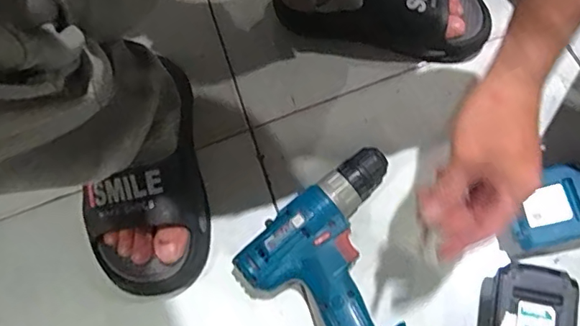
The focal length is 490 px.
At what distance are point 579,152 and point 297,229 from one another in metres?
0.33

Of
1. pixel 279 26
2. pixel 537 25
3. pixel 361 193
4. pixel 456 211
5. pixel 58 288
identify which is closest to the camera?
pixel 537 25

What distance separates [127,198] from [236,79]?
198 mm

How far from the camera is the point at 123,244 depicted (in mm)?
535

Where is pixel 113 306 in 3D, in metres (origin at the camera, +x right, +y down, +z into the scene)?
(-0.171, 0.142, 0.548)

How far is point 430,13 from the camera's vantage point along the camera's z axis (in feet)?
1.76

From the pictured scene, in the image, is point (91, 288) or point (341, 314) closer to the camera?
point (341, 314)

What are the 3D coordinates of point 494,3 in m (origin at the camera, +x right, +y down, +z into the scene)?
(0.267, -0.209, 0.599)

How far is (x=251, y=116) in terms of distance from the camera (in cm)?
60.4

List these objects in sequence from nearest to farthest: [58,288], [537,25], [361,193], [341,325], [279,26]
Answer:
1. [537,25]
2. [341,325]
3. [361,193]
4. [58,288]
5. [279,26]

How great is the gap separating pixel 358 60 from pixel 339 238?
0.764 ft

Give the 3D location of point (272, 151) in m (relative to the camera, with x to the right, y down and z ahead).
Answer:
(-0.018, -0.015, 0.591)

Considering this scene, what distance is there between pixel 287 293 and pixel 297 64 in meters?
0.28

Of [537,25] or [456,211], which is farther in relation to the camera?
[456,211]

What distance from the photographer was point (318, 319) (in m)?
0.51

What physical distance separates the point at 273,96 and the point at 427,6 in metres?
0.21

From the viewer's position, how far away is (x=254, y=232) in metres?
0.56

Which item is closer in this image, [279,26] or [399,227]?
[399,227]

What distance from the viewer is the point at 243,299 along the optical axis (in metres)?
0.53

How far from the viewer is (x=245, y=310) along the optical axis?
1.732 feet

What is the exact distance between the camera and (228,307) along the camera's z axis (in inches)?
20.91

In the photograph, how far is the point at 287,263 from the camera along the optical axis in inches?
19.39

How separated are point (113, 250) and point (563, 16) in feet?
1.52
